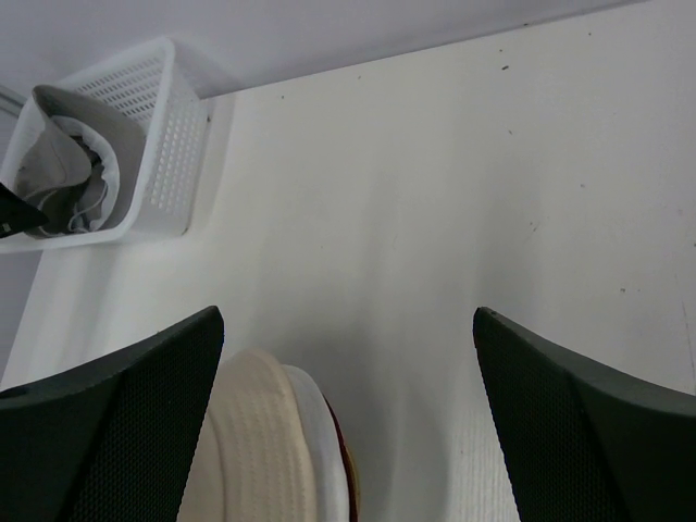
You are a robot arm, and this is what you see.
i need the depth for the spot at (574,162)
Around 14.2 inches.
How long would a straight line from the spot at (513,330) to the spot at (227,109) be?
22.5 inches
From where the camera is, is the spot at (556,52) the more distant one compared to the spot at (649,363)? Write 1 for yes and 0 for no.
1
Out of the spot at (513,330) and the spot at (2,194), which is closer in?
Pretty sure it's the spot at (513,330).
